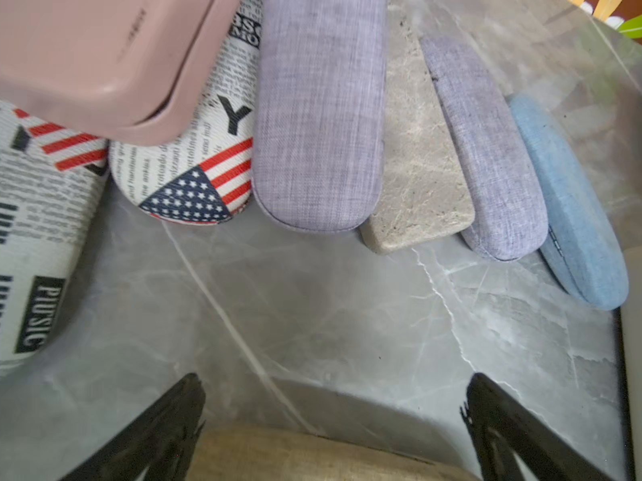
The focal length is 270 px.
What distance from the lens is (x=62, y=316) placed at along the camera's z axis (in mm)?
125

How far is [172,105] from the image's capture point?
10.0 centimetres

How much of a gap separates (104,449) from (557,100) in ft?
1.26

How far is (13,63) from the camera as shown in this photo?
0.09 m

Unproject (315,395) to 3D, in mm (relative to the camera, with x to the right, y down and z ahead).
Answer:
(-2, 76, 143)

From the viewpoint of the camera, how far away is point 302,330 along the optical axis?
5.86 inches

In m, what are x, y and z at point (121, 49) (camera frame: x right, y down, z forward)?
(-0.061, -0.055, 0.084)

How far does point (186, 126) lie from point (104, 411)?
12.0 cm

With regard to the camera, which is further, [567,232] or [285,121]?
[567,232]

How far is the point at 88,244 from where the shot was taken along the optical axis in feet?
0.44

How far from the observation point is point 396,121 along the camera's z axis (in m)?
0.15

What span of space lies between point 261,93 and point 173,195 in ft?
0.18

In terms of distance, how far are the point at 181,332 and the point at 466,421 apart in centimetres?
16.9

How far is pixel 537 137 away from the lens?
0.601ft

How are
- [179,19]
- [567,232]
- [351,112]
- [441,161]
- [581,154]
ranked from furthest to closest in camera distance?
[581,154], [567,232], [441,161], [351,112], [179,19]

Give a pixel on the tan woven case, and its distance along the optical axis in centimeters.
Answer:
(304,456), 11.4 centimeters

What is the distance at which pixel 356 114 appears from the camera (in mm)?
116

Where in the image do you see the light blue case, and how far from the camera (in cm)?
[571, 208], 17.6 cm
